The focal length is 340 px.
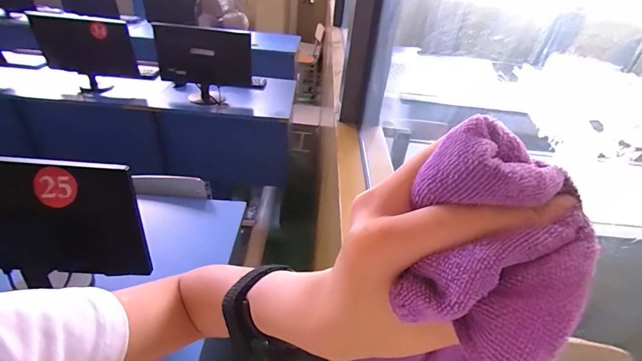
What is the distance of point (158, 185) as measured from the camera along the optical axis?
1093mm

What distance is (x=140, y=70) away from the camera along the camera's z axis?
1.995 metres

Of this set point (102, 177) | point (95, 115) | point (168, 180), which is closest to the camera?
point (102, 177)

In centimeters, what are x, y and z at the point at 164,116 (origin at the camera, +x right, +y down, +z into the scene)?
(-73.8, -29.9, 162.2)

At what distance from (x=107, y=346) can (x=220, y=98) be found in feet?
5.611

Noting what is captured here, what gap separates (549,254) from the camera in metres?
0.114

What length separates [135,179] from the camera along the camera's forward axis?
1.065 m

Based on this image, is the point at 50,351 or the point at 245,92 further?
the point at 245,92

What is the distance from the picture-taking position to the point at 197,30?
57.32 inches

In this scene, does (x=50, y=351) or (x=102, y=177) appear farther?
(x=102, y=177)

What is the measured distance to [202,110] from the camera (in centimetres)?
164.4

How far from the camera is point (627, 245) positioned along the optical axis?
46.35 inches

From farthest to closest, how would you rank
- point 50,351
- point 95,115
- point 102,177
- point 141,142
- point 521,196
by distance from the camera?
1. point 141,142
2. point 95,115
3. point 102,177
4. point 50,351
5. point 521,196

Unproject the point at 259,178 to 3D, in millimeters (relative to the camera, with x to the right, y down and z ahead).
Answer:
(-362, -12, 2034)

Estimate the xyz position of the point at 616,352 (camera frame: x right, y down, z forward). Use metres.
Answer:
(0.661, 0.385, 0.771)

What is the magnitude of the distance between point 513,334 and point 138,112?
176.3 centimetres

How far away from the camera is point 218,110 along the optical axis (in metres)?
1.651

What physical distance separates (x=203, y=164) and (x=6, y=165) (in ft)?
4.291

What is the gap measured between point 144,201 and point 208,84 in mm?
894

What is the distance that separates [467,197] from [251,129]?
1651 millimetres

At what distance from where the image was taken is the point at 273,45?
2.578 meters

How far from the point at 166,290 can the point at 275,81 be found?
1.844 m

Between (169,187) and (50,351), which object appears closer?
(50,351)
